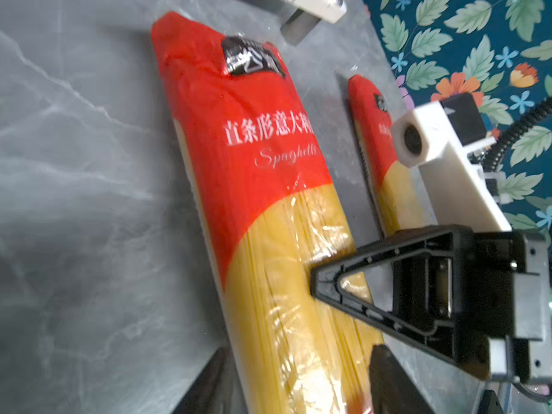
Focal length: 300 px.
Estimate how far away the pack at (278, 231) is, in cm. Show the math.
Real size ≈ 7.7 cm
Edges: (208, 250), (344, 214)
Size in pixels = sqrt((344 - 208)^2 + (250 - 214)^2) = 141 px
Distance from the camera = focal length * real size / size in pixels = 300 * 7.7 / 141 = 16.4 cm
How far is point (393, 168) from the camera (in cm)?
34.9
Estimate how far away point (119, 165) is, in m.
0.168
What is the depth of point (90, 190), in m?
0.154
